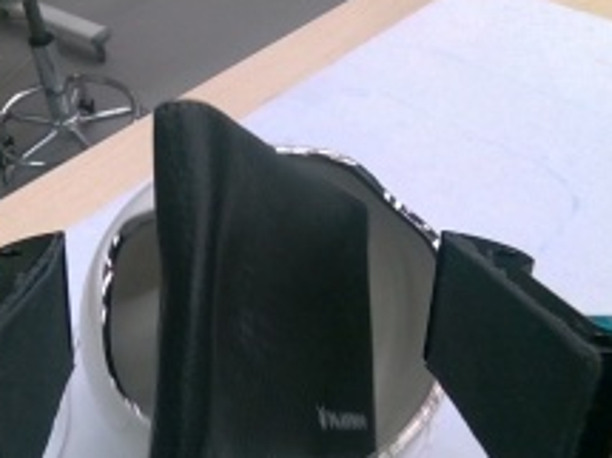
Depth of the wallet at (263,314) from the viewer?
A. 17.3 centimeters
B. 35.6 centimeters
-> A
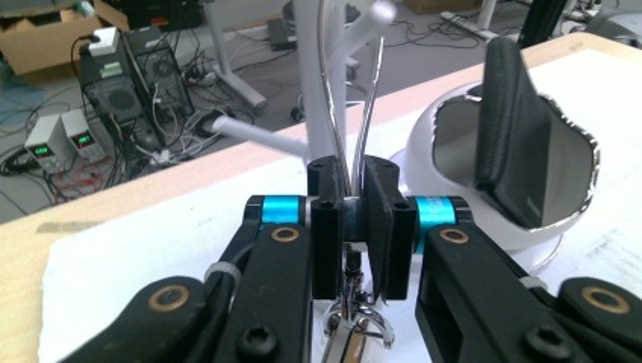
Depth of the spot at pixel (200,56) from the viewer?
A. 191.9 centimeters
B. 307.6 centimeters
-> A
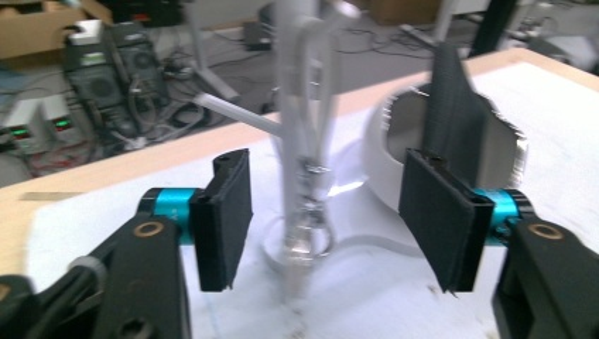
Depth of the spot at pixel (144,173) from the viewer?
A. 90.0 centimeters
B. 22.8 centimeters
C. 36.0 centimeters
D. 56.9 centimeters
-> C
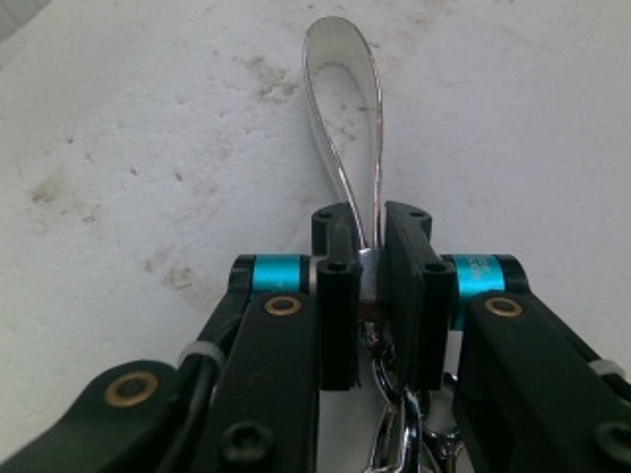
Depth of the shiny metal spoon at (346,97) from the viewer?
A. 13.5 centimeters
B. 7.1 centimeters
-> A
